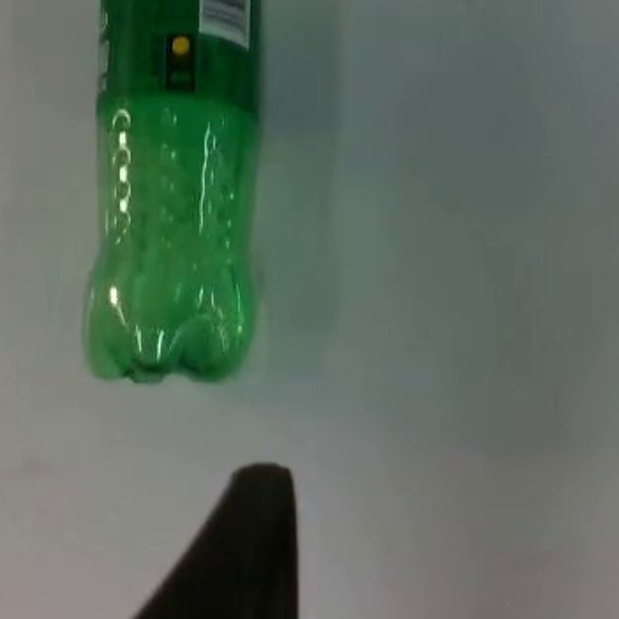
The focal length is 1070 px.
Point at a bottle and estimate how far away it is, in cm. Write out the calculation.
Pixel: (171, 300)
Edge pixels: (98, 84), (257, 87)
Size in the image = sqrt((257 - 98)^2 + (87 - 84)^2) = 159 px
Actual size ≈ 5.9 cm
Distance = focal length * actual size / size in the image = 1070 * 5.9 / 159 = 39.7 cm
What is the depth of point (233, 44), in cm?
40.2
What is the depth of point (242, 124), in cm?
40.2
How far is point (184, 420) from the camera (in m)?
0.42
